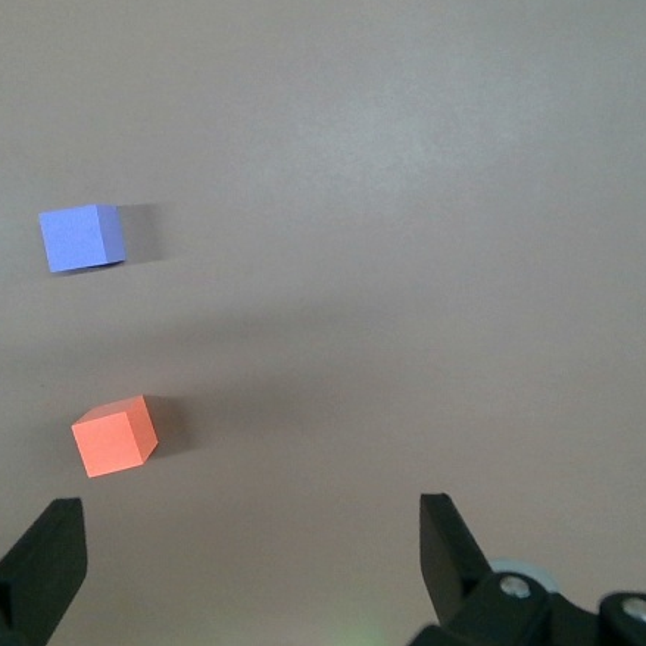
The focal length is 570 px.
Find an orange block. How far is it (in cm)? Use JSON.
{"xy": [115, 436], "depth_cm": 59.0}
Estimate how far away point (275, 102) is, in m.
0.597
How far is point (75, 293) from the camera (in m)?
0.633
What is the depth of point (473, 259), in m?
0.611
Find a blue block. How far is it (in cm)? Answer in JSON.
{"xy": [83, 236], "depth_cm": 56.3}
